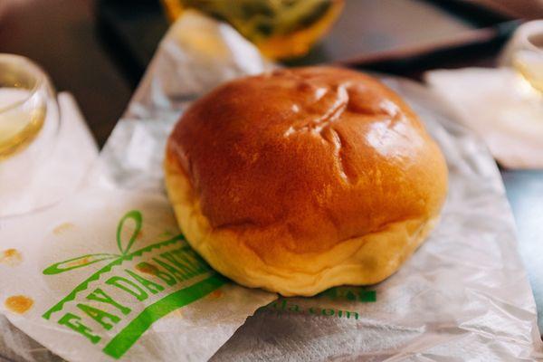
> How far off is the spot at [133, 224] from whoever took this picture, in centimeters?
30.1 cm
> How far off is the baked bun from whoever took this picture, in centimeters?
27.2 cm
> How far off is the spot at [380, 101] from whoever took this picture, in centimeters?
30.5 cm
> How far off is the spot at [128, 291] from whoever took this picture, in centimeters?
26.6 cm
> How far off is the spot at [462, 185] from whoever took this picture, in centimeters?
33.9 cm
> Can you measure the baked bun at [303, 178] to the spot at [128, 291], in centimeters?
7.3 cm
